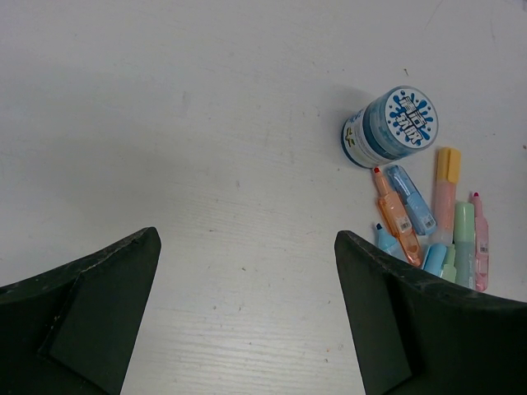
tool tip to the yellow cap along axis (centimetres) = 19.9
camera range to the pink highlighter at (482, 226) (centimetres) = 38.0
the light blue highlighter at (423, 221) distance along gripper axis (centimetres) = 12.6
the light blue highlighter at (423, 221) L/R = right
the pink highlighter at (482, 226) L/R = right
